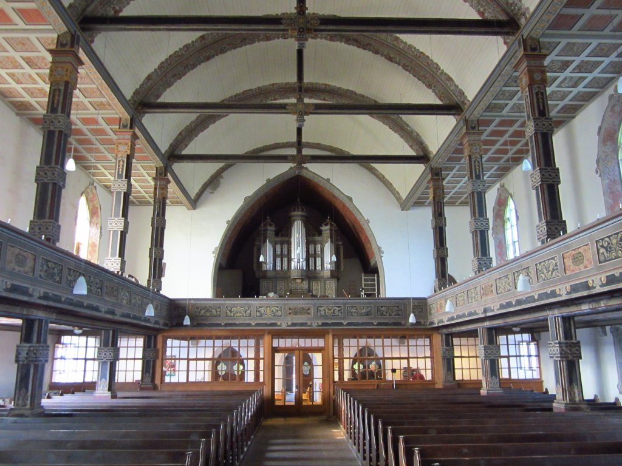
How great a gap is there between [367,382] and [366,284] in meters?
7.42

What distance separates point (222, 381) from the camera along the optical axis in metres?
18.1

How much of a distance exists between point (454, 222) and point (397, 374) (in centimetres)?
808

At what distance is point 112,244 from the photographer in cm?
1348

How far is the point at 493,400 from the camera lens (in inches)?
454

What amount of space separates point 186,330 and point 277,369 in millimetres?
3454

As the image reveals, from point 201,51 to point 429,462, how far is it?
12759 millimetres

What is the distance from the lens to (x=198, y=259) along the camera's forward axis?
73.8 feet

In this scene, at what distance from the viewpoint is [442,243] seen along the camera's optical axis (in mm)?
17984

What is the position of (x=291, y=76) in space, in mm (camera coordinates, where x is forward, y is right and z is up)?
(18422, -695, 5526)

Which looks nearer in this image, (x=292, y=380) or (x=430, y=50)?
(x=430, y=50)

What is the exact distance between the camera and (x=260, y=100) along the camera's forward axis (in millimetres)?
19000

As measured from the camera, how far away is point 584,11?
1048 centimetres

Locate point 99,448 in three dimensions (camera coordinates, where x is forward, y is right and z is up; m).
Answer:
(6.17, -2.49, -2.54)

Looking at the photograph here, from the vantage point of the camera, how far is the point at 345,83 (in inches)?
719

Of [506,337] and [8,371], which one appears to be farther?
[506,337]

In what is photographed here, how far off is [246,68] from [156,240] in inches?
253

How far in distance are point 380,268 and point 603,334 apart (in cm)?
925

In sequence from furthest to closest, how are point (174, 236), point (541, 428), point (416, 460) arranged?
point (174, 236), point (541, 428), point (416, 460)

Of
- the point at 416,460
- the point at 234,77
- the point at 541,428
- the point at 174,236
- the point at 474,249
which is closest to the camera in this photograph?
the point at 416,460

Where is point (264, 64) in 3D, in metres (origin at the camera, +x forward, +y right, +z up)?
(17.30, -1.54, 5.59)

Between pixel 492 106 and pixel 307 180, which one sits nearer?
pixel 492 106

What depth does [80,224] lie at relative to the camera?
19375 millimetres
